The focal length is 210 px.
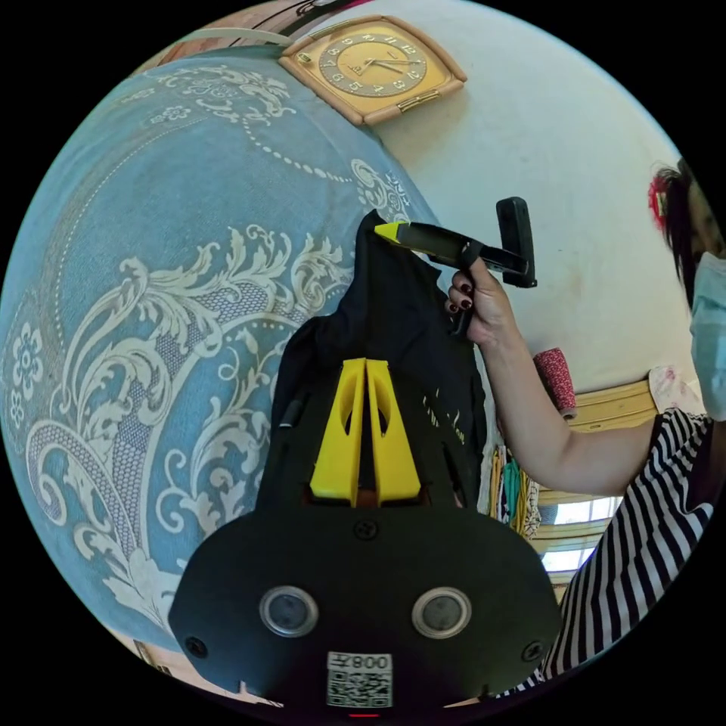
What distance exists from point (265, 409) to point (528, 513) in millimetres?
992

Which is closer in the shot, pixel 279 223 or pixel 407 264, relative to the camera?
pixel 279 223

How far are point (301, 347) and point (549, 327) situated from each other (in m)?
1.280

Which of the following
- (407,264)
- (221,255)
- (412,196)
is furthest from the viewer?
(412,196)

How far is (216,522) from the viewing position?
94mm

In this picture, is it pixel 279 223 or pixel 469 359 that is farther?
pixel 469 359

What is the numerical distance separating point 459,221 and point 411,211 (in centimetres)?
31.4

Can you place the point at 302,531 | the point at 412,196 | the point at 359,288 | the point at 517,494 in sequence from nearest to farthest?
the point at 302,531 < the point at 359,288 < the point at 412,196 < the point at 517,494

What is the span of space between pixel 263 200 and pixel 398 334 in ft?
0.775

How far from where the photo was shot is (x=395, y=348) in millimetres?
287

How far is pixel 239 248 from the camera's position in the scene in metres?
0.138

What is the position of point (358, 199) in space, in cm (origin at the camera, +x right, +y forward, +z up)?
(-1.1, 27.9, 27.5)

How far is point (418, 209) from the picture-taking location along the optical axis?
1.653ft

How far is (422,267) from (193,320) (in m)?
0.394

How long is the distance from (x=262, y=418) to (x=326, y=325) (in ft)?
0.337

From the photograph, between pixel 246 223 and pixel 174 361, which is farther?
pixel 246 223

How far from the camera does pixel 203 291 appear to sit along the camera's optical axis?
11.6 centimetres

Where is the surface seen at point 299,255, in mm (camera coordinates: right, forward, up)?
(-63, 180, 108)

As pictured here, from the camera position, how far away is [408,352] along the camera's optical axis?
31.3cm

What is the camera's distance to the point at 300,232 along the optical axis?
0.185 m

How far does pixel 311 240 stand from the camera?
0.195 metres

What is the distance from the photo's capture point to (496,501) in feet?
2.225

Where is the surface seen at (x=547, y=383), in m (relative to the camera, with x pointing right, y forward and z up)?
(0.926, 0.832, -0.070)
